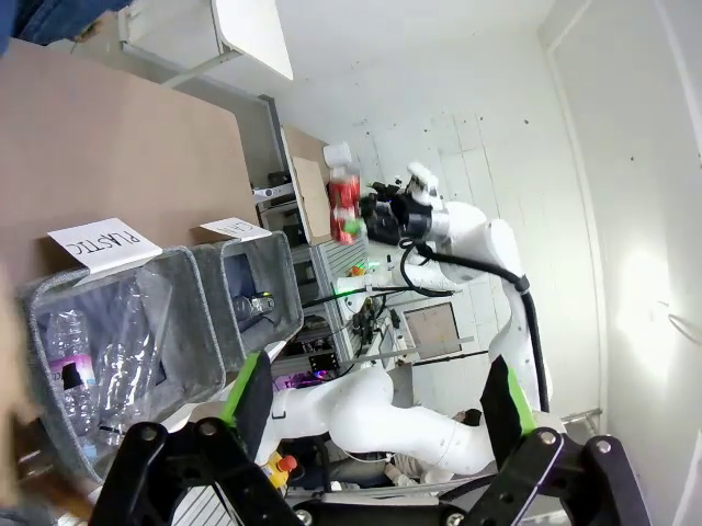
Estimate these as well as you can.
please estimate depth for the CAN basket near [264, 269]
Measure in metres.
Around 0.822 metres
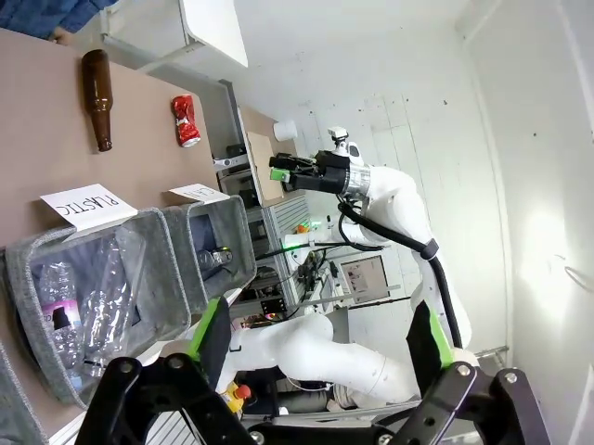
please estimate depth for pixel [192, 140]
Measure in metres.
Around 0.752 metres
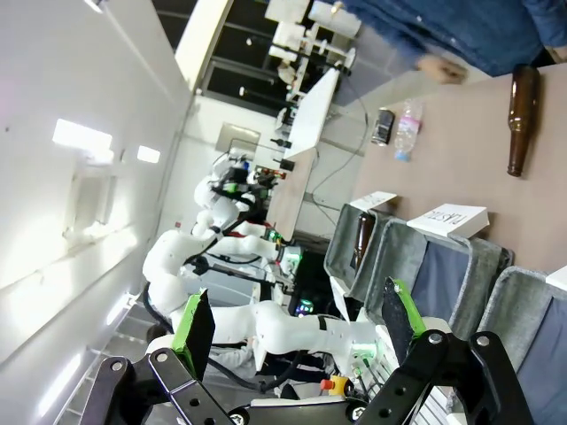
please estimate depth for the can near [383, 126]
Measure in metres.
Around 0.813 metres
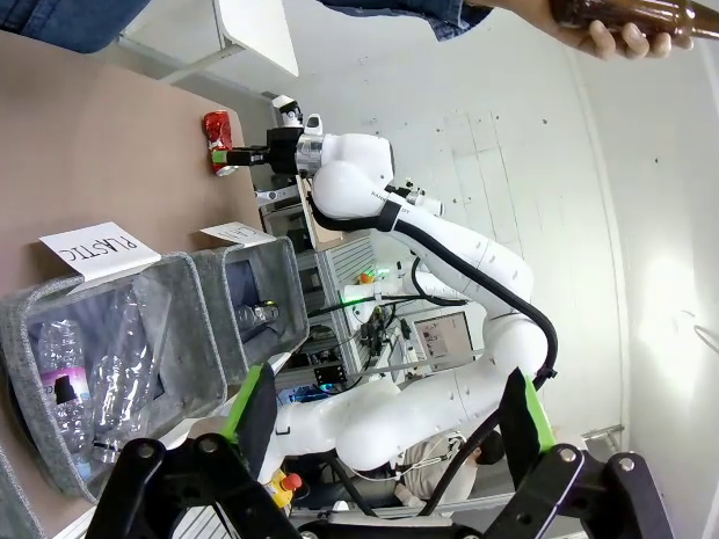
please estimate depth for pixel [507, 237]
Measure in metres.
Around 2.748 metres
